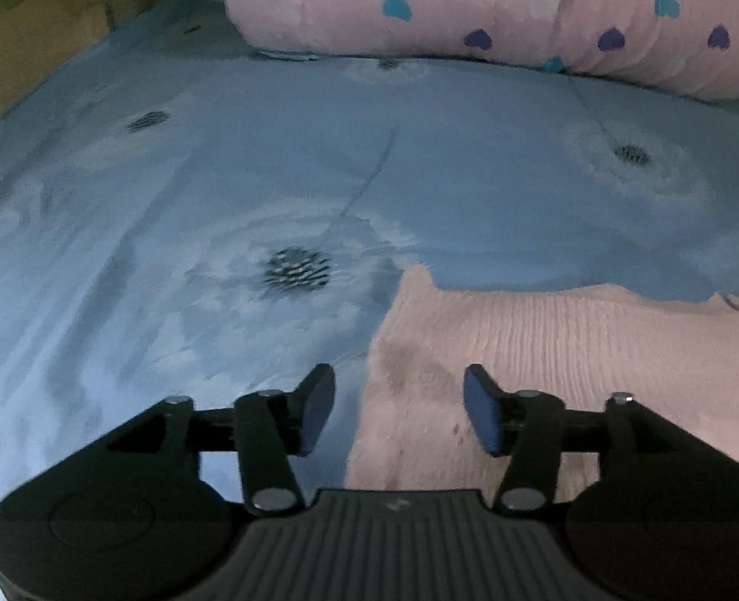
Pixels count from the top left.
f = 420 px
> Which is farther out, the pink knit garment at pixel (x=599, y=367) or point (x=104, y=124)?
Point (x=104, y=124).
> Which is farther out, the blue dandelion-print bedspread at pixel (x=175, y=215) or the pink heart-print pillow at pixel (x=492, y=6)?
The pink heart-print pillow.
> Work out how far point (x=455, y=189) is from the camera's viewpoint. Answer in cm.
32.3 centimetres.
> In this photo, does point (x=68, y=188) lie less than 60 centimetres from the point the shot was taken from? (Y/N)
Y.
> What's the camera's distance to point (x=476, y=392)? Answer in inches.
4.9 inches.
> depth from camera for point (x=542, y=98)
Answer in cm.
45.0 centimetres.
